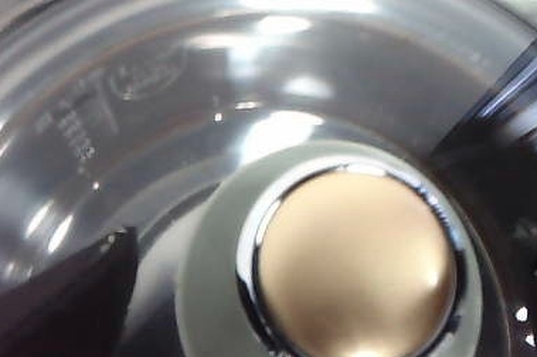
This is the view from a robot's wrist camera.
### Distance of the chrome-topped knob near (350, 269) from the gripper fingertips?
0.9 cm

